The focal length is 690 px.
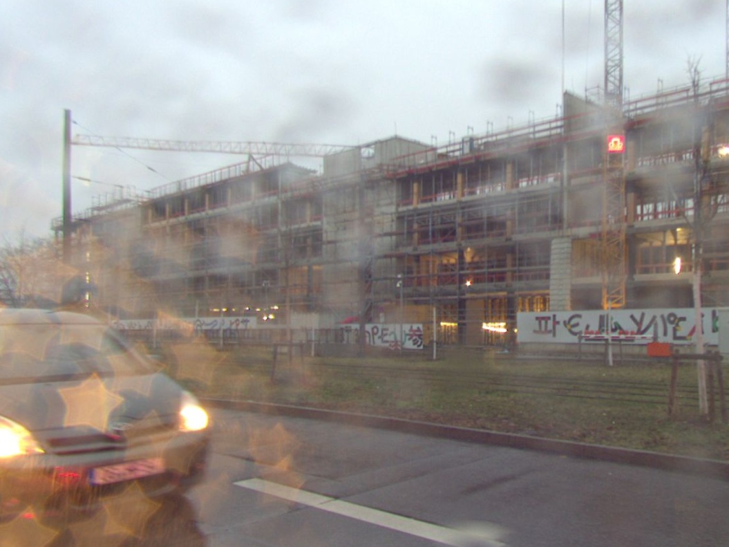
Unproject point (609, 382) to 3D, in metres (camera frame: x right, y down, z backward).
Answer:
(7.44, 3.21, -20.07)

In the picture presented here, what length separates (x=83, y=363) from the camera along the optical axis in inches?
289

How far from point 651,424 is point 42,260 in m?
29.0

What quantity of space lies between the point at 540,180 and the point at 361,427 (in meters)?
47.2

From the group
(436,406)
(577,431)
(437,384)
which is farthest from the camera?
(437,384)

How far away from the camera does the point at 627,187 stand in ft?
157

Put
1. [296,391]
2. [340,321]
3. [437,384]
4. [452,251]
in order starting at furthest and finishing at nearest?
[340,321]
[452,251]
[437,384]
[296,391]

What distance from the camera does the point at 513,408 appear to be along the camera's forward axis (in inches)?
530

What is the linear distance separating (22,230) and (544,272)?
34.0 meters

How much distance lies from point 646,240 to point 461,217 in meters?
16.5

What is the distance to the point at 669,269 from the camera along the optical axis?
148 ft

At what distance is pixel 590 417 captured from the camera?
1164cm

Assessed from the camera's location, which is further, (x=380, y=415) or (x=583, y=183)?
(x=583, y=183)

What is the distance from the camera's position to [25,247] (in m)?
31.9

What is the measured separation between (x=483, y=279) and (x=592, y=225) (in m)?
19.3

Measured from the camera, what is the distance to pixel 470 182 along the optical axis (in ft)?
215

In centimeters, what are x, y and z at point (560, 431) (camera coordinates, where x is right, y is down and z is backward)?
(253, 196, -854)

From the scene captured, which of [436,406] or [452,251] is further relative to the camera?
[452,251]

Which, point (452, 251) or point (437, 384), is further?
point (452, 251)

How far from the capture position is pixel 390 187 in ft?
219

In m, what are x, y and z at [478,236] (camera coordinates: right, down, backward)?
(11.53, -3.59, -68.37)

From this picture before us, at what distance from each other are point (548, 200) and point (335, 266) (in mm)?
25705

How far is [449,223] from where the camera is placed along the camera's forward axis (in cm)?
6524
